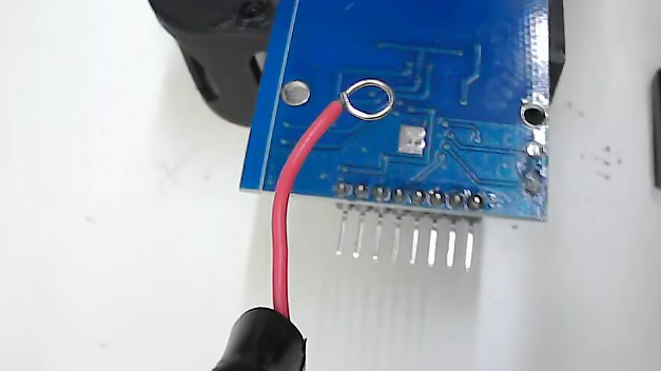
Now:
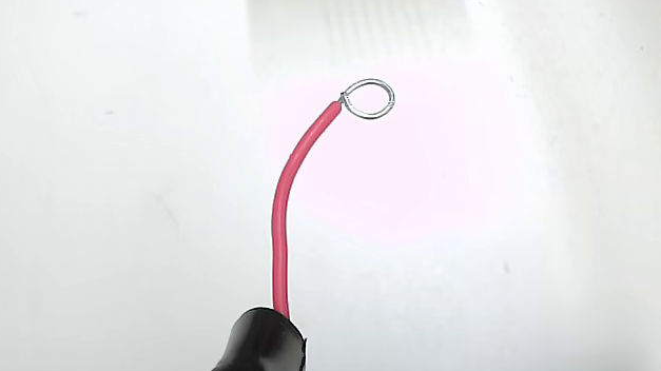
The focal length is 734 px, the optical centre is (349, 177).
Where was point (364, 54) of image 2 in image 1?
[354, 346]
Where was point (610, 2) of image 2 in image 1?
[653, 305]
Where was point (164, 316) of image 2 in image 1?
out of view
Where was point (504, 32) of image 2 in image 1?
[513, 339]
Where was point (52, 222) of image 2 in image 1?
out of view
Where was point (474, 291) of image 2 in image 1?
out of view
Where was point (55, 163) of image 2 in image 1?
out of view
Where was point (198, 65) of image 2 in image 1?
[191, 320]
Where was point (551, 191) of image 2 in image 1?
out of view
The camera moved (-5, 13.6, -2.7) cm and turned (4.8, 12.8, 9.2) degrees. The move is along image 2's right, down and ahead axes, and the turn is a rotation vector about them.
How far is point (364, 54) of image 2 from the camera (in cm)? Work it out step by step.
Match in image 1: (354, 346)
Lens distortion: small
With the camera's turn undone = (354, 346) rotated by (-4.8, -12.8, -9.2) degrees = (220, 427)
Shift in y = 427 - 54 = 373 px
Pixels from centre = 427 - 177 = 250 px
Depth = (focal length × move down - pixels from centre × move ahead) / shift = (734 × 13.6 - 250 × (-2.7)) / 373 = (9982.4 - (-675)) / 373 = 10657.4 / 373 = 28.6 cm
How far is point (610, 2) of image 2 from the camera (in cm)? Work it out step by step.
Match in image 1: (653, 305)
Lens distortion: too large to triangulate
Estimated depth ≈ 29.8 cm
